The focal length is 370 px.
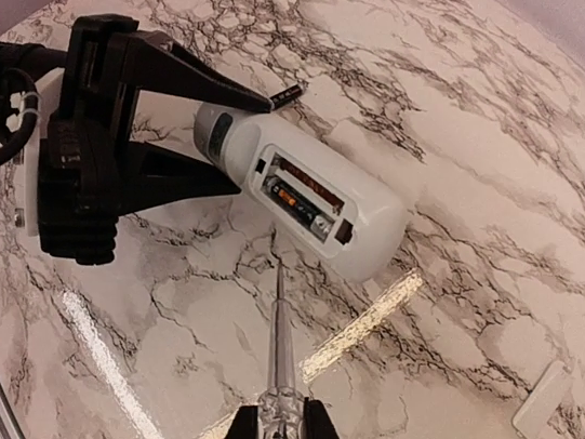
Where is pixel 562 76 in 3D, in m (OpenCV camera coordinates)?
(0.332, -0.176, 0.351)

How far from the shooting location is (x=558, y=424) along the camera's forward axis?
0.201 m

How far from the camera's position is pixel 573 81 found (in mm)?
348

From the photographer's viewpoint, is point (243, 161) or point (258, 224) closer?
point (243, 161)

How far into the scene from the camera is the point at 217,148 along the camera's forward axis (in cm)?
19.9

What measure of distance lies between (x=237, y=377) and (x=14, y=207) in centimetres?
25.1

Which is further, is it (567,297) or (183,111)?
(183,111)

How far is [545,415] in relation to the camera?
202 mm

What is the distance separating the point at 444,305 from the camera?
0.242 metres

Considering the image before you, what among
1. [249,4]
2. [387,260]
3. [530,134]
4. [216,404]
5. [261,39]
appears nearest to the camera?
[387,260]

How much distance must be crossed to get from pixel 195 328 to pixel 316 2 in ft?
1.210

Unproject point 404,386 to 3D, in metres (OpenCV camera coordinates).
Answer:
(0.075, 0.108, 0.219)

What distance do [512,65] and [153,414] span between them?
1.566ft

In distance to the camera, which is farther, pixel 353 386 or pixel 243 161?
pixel 353 386

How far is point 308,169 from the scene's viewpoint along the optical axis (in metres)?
0.164

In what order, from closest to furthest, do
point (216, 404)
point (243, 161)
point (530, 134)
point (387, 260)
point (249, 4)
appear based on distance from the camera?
point (387, 260), point (243, 161), point (216, 404), point (530, 134), point (249, 4)

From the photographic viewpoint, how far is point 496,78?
338 millimetres

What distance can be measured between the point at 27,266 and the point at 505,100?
46.8 cm

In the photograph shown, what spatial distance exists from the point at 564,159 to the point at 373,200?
28.4cm

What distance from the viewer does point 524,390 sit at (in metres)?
0.214

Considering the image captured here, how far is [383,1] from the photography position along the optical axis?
0.389 m

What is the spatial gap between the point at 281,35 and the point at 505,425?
1.311 ft

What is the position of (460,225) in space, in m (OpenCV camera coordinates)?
(0.129, 0.004, 0.267)
